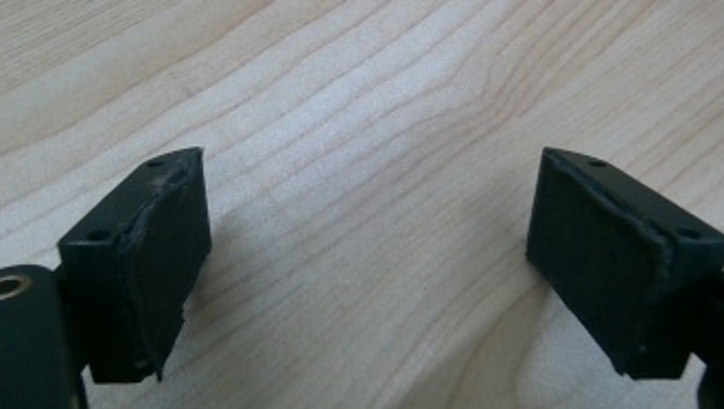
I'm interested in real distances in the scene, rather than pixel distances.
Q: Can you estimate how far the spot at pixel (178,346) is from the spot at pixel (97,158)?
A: They're about 1.9 in apart.
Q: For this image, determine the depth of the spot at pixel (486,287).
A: It's about 4.0 in away.
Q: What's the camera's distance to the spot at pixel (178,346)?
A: Somewhere near 3.6 in.
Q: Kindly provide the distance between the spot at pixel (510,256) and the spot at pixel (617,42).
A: Estimated: 2.9 in.
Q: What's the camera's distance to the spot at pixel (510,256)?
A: About 4.1 in.
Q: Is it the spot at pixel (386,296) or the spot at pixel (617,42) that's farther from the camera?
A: The spot at pixel (617,42), by depth.
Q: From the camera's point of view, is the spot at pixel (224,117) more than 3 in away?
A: Yep.
